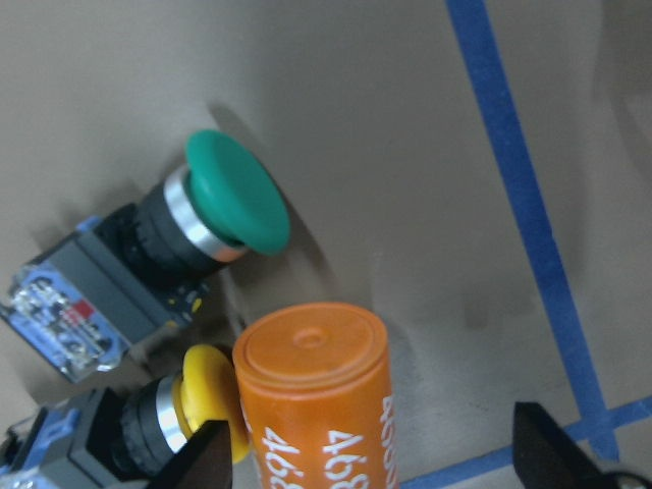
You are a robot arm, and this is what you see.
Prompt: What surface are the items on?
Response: They are on a plain, greyish flat surface marked with strips of tape.

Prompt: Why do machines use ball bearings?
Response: Ball bearings reduce friction between moving parts so they turn smoothly.

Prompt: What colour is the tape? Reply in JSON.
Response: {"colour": "blue"}

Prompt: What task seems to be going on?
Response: Picking up or sorting small parts

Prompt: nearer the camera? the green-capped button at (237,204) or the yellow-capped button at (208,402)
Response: green-capped button

